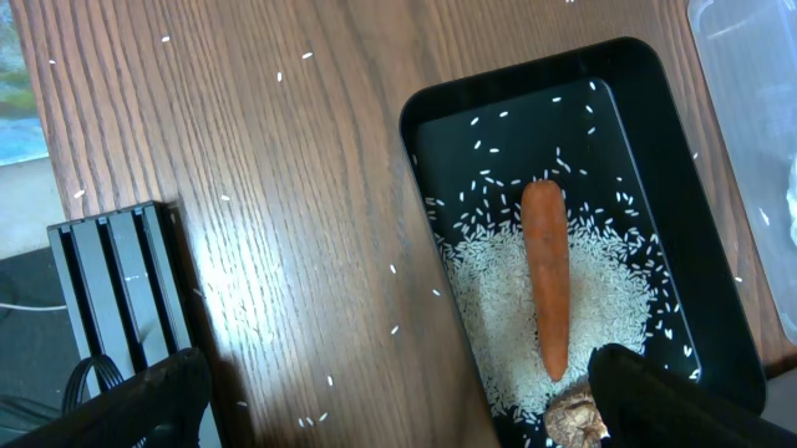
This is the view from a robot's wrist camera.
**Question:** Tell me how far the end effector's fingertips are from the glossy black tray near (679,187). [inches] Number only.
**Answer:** 10.7

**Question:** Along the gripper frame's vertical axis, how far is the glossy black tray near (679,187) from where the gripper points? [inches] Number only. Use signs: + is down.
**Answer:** 1.0

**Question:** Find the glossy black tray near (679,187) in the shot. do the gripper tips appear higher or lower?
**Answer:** lower

